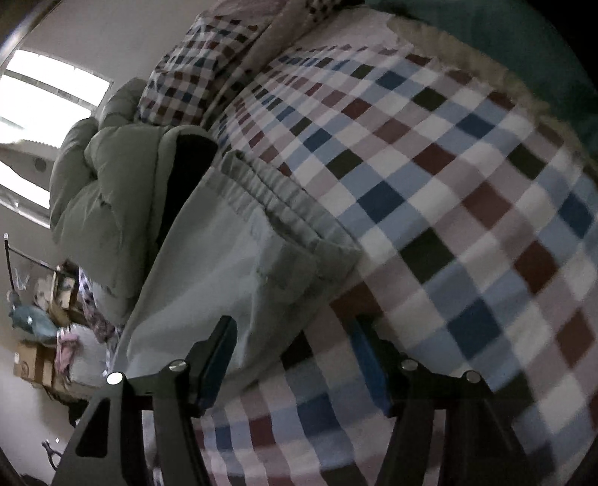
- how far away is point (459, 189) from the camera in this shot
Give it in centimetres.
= 10.8
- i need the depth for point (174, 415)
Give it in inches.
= 1.9
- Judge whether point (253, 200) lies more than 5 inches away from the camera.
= yes
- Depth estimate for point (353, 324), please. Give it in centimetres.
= 11.3
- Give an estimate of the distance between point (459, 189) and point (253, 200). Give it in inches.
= 6.4
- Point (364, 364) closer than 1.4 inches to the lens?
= no
